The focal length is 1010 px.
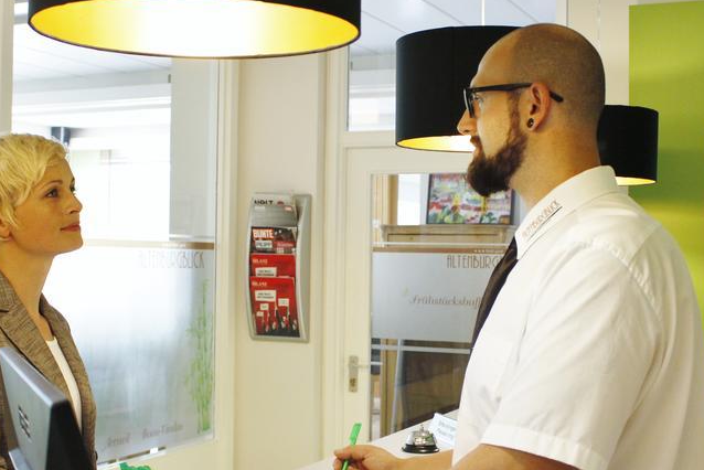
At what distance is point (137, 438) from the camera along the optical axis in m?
4.72

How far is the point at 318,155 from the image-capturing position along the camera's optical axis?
5.36 m

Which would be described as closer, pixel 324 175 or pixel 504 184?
pixel 504 184

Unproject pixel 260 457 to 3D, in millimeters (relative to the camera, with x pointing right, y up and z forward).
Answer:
(-494, -1208, 5479)

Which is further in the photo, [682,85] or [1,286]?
[682,85]

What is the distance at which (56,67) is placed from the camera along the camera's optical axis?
4.15 m

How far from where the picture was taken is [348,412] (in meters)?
5.37

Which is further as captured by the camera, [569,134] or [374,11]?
[374,11]

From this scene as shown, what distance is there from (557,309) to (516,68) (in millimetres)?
587

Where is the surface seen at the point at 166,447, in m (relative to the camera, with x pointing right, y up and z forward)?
(-0.91, -1.04, 4.96)

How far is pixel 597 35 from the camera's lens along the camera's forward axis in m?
4.75

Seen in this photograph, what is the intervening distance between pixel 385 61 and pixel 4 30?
2.16 m

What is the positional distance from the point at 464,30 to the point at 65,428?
225cm

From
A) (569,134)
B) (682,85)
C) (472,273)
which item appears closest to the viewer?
(569,134)

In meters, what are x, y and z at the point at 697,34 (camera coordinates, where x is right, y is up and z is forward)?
(1.42, 0.82, 4.18)

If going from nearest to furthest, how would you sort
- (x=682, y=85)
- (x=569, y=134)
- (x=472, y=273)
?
(x=569, y=134), (x=682, y=85), (x=472, y=273)

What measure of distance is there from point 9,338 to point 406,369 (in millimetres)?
3311

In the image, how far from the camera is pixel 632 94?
14.0 ft

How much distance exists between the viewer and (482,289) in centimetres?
506

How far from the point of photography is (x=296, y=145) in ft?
17.8

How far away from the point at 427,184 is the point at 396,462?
10.2 feet

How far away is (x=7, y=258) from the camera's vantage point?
236 centimetres

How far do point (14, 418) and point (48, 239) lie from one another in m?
1.35
